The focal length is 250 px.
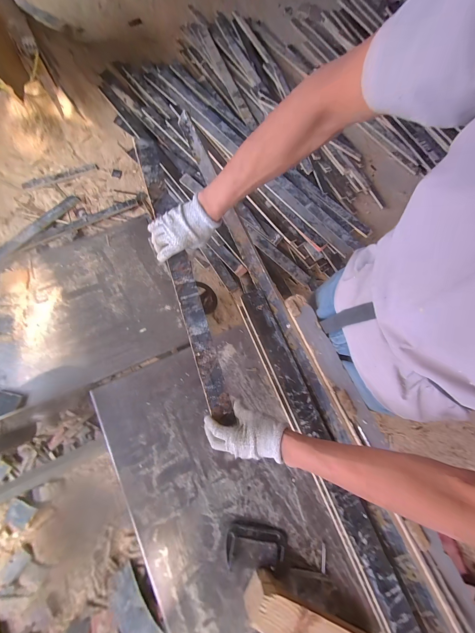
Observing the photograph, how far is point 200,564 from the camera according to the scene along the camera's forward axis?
0.531 m

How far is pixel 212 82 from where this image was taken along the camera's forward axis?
199.3 cm

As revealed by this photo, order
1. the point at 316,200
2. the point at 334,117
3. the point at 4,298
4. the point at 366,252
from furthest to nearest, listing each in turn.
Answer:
the point at 316,200
the point at 4,298
the point at 366,252
the point at 334,117

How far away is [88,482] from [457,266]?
0.797 metres

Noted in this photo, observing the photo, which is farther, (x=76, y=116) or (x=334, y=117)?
(x=76, y=116)

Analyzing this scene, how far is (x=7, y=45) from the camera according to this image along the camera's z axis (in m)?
1.287

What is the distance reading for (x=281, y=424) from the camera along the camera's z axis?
1.507 feet

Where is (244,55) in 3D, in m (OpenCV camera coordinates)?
(0.055, -2.139, 2.039)

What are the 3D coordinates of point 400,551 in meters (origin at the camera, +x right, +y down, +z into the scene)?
(0.346, 0.500, 0.530)

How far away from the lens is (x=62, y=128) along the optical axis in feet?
5.501

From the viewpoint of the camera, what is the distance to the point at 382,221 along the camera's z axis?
1841 mm

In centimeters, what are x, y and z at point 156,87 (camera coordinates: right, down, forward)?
(-59.1, -166.3, 180.7)

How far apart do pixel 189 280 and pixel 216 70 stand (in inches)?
94.47

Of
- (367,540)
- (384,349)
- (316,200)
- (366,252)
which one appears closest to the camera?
(384,349)

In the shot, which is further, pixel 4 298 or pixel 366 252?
pixel 4 298

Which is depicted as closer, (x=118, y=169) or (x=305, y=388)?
(x=305, y=388)

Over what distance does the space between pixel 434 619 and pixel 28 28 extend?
2.703m

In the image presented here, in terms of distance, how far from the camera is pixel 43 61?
4.719ft

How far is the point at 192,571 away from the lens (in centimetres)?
52.4

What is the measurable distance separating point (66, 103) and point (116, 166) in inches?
20.26

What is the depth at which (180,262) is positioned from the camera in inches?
21.96

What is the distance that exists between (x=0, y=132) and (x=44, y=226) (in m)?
0.671

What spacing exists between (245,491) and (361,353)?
0.412 m
